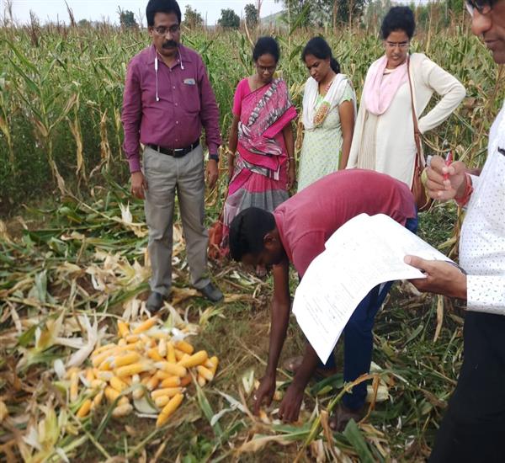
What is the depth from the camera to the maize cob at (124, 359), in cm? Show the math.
Edges: (112, 364), (140, 355)
Actual span across the line of sight ≈ 16.4 cm
Span in the image = sqrt((140 - 112)^2 + (364 - 355)^2) = 29 px
Focal length ≈ 440 px
Distance from the camera = focal length * actual span / span in the image = 440 * 16.4 / 29 = 248.8 cm
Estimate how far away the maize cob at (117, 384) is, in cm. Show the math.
Edges: (110, 377), (124, 389)
Actual span across the line of sight ≈ 10.3 cm
Span in the image = sqrt((124 - 110)^2 + (389 - 377)^2) = 18 px
Distance from the camera = focal length * actual span / span in the image = 440 * 10.3 / 18 = 251.8 cm
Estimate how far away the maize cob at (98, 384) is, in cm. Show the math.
Edges: (89, 384), (106, 384)
Actual span across the line of sight ≈ 9.1 cm
Span in the image = 106 - 89 = 17 px
Distance from the camera = focal length * actual span / span in the image = 440 * 9.1 / 17 = 235.5 cm
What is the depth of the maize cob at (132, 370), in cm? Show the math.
Edges: (115, 374), (149, 365)
Actual span across the line of sight ≈ 19.4 cm
Span in the image = sqrt((149 - 115)^2 + (374 - 365)^2) = 35 px
Distance from the camera = focal length * actual span / span in the image = 440 * 19.4 / 35 = 243.9 cm
